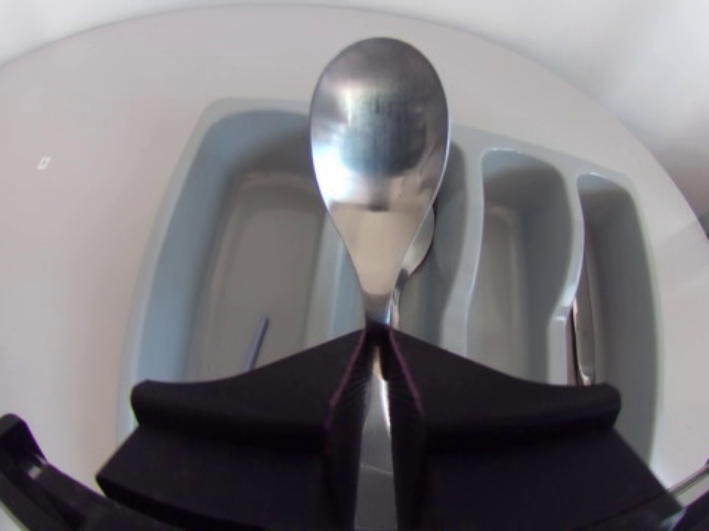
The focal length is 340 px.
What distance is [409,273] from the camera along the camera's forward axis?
18.9 cm

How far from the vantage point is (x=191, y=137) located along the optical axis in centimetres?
15.7

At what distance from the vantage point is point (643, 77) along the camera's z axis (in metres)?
0.288

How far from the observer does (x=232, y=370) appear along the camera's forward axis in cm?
17.2

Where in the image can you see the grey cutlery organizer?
[254, 251]

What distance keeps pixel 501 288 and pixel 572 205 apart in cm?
6.8

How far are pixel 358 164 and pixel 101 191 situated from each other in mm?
242

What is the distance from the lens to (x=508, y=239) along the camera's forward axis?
0.206m

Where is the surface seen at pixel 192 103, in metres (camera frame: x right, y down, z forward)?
(-0.143, -0.136, 0.242)

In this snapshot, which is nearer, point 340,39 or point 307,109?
point 307,109

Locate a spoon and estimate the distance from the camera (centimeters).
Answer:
[380, 126], 7.9 centimeters

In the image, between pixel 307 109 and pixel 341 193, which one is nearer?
pixel 341 193

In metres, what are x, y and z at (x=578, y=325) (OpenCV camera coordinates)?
(0.146, 0.042, 0.184)

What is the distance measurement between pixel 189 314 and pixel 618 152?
0.410 m

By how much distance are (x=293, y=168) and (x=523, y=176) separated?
0.141 m

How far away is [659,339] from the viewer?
0.135 metres

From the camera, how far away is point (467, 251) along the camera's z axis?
156 mm

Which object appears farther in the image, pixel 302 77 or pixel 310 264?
pixel 302 77

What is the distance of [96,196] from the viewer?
8.10 inches
